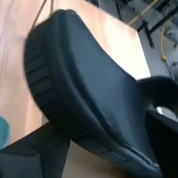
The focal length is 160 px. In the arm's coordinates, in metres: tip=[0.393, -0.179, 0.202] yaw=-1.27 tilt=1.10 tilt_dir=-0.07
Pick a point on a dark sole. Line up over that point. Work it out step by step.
Dark sole: pixel (82, 108)
Going straight down, the gripper lands at: (23, 165)
Error right in the picture ≈ -0.036 m, after correcting for the viewing angle (in raw pixels, the point is right of the landing spot)
Error up in the picture ≈ -0.016 m, after correcting for the viewing angle (in raw pixels, the point is above the landing spot)
Picture right, in the arm's axes = (cos(yaw), sin(yaw)) = (cos(-1.27), sin(-1.27)) = (0.296, -0.955)
Picture up, in the arm's axes = (-sin(yaw), cos(yaw)) = (0.955, 0.296)
Move = error right × picture right + error up × picture up = -0.036 × (0.296, -0.955) + (-0.016) × (0.955, 0.296) = (-0.026, 0.030) m
New position = tip + move = (0.393, -0.179) + (-0.026, 0.030) = (0.367, -0.149) m
Distance to move = √((-0.026)² + 0.030²) = 0.040 m
Lined up already (within 0.02 m)? 0.040 ≥ 0.02, so no
